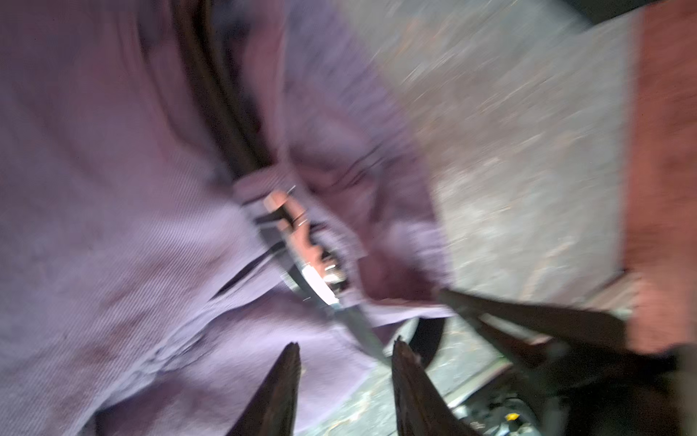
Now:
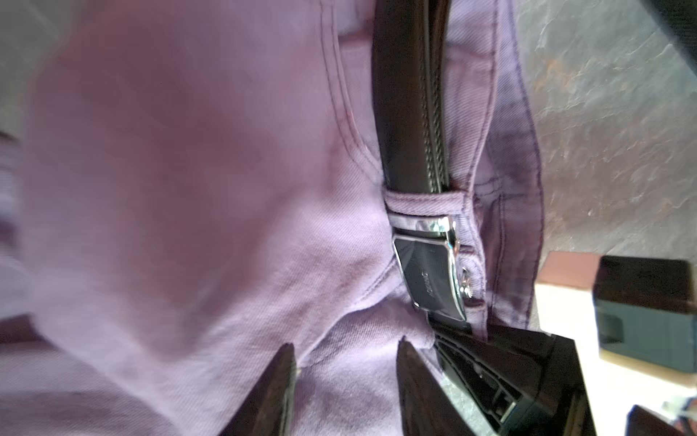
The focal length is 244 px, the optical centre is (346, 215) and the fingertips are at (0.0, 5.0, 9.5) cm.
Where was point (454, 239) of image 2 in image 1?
[291, 217]
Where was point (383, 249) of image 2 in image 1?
[240, 243]
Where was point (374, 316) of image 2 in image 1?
[253, 311]
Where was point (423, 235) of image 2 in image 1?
[270, 219]
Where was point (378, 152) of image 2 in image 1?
[208, 144]
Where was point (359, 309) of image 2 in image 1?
[237, 307]
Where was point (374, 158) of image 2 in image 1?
[202, 151]
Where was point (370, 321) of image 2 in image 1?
[248, 317]
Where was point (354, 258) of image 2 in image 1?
[207, 258]
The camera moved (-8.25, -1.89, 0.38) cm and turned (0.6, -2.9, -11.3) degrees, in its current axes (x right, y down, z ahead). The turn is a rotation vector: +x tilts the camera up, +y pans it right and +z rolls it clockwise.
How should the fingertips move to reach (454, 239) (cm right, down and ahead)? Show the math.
Match in image 1: (291, 217)
Lens distortion: small
With the camera's turn undone = (291, 217) rotated by (-0.6, 2.9, 11.3) degrees = (304, 210)
Shift in x = 304 - 454 = -150 px
Pixels from centre = 304 - 346 = -42 px
Depth = (focal length * move right - pixels from centre * move ahead) / shift = (244 * (-8.25) - (-42) * 0.38) / (-150) = (-2013 - (-15.96)) / (-150) = -1997.04 / (-150) = 13.3 cm
Right of the camera = (x - centre x) * depth / focal length = (454 - 346) * 13.3 / 244 = 5.9 cm
Down from the camera = (y - centre y) * depth / focal length = (239 - 215) * 13.3 / 244 = 1.3 cm
From the fingertips = (right, down, depth) - fingertips = (5.9, 1.3, 13.3) - (0.0, 5.0, 9.5) = (5.9, -3.7, 3.8) cm
Between the fingers? no
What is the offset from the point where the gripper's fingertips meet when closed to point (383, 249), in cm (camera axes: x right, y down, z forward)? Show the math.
Match in image 1: (240, 243)
Lens distortion: small
With the camera's turn undone = (240, 243) rotated by (-0.6, 2.9, 11.3) degrees = (251, 225)
Shift in x = 251 - 383 = -132 px
Pixels from centre = 251 - 346 = -95 px
Depth = (focal length * move right - pixels from centre * move ahead) / shift = (244 * (-8.25) - (-95) * 0.38) / (-132) = (-2013 - (-36.1)) / (-132) = -1976.9 / (-132) = 15.0 cm
Right of the camera ~ 2.2 cm
Down from the camera ~ 1.9 cm
From the fingertips = (right, down, depth) - fingertips = (2.2, 1.9, 15.0) - (0.0, 5.0, 9.5) = (2.2, -3.1, 5.5) cm
Between the fingers? no
